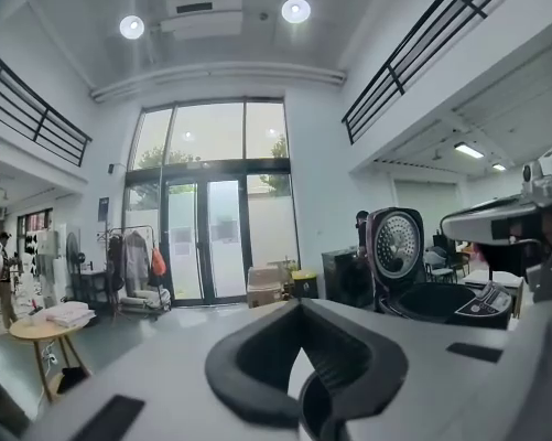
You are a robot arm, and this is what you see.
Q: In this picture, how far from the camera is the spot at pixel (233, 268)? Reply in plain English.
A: About 2.97m from the camera.
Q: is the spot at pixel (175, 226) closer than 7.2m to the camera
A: yes
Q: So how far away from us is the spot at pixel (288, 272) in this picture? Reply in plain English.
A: Close to 2.99m.
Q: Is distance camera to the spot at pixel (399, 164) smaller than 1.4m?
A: no
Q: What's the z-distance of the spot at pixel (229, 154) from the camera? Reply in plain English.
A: 3.19m or so.
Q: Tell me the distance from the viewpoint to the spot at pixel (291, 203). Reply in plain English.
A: Its depth is about 3.22m.
